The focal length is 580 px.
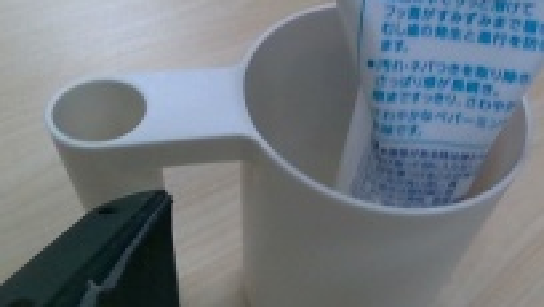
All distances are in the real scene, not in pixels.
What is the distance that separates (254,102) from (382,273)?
56 mm

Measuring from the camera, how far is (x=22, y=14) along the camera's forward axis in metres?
0.311

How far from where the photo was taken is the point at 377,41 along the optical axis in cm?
11.1

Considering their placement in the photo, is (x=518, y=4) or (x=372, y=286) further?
(x=372, y=286)

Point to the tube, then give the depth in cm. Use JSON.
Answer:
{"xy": [454, 62], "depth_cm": 11.4}

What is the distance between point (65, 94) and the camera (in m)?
0.137

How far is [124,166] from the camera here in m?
0.135

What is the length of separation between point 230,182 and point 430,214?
0.134 meters

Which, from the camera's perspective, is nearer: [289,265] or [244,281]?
[289,265]

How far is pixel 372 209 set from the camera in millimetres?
121

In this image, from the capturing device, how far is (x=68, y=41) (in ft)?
0.986

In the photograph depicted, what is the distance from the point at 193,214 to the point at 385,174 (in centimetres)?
12.3

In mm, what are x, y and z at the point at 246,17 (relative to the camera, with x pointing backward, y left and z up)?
(-325, 13, 74)

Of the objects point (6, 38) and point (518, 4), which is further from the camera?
point (6, 38)

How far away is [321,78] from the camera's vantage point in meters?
0.177

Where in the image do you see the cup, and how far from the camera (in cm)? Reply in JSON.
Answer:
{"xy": [374, 249], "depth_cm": 13.3}

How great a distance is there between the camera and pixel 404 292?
0.154m

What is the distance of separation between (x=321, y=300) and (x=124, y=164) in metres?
0.066

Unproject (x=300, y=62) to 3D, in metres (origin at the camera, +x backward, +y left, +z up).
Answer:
(-0.170, -0.009, 0.026)
